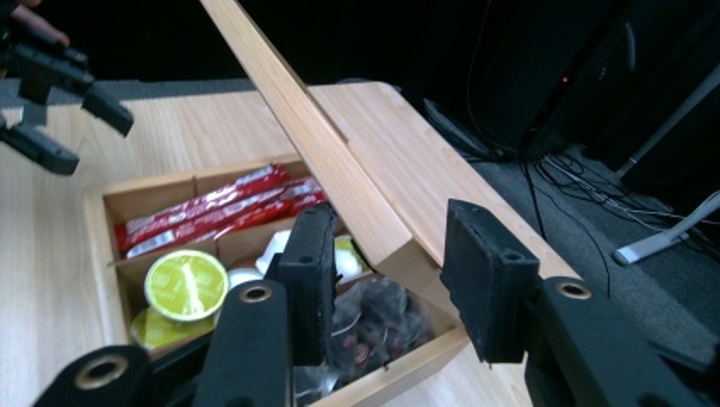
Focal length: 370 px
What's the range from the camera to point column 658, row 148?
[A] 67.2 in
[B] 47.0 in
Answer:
[A]
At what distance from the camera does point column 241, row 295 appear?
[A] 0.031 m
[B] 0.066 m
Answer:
[B]
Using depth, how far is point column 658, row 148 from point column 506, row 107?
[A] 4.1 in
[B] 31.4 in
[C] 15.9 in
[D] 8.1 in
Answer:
[B]
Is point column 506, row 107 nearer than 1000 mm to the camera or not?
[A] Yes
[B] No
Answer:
[B]
